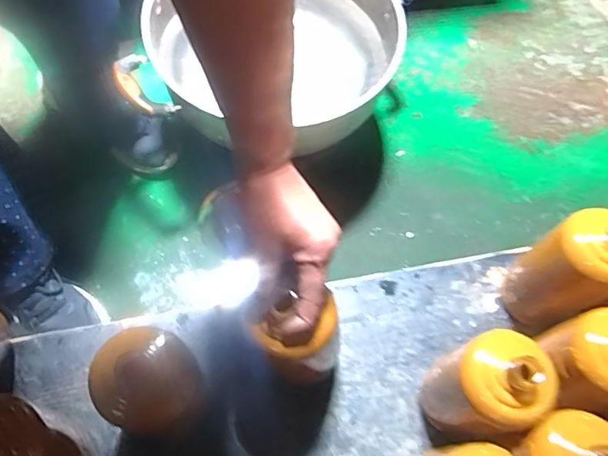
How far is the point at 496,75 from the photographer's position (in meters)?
0.922

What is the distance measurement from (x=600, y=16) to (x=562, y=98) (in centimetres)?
22.3

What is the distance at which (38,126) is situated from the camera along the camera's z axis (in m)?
0.837

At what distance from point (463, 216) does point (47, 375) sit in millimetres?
600

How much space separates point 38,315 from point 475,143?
2.237ft

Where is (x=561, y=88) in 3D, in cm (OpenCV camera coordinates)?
(44.4, -24.0, 91.1)

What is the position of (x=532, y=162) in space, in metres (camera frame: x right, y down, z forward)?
(0.368, -0.104, 0.847)

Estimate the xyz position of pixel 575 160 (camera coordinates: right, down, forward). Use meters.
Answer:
(0.440, -0.109, 0.855)

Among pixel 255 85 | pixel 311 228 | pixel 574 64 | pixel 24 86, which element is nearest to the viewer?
pixel 255 85

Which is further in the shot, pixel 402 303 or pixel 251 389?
pixel 251 389

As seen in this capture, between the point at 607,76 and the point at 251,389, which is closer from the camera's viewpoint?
the point at 251,389

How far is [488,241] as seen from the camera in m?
0.784

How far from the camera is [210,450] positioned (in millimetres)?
533

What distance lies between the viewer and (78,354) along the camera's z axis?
570 millimetres

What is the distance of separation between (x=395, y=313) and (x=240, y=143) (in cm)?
32.3

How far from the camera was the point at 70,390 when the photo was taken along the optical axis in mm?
552

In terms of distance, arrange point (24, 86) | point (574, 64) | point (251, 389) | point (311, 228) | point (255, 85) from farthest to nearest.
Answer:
1. point (574, 64)
2. point (24, 86)
3. point (251, 389)
4. point (311, 228)
5. point (255, 85)

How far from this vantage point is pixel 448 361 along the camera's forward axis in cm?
56.7

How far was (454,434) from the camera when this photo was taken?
53.1cm

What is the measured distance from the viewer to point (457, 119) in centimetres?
87.8

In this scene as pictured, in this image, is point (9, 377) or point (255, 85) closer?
point (255, 85)

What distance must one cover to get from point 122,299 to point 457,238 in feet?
1.627

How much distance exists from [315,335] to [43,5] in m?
0.434
